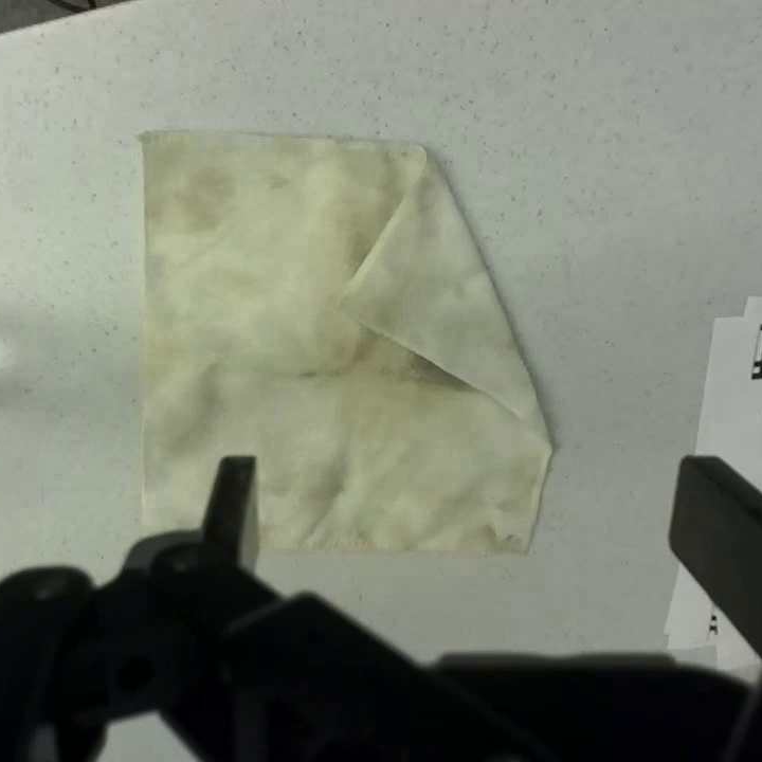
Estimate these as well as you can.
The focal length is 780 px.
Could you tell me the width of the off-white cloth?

24.5 cm

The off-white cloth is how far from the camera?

Maybe 51.6 cm.

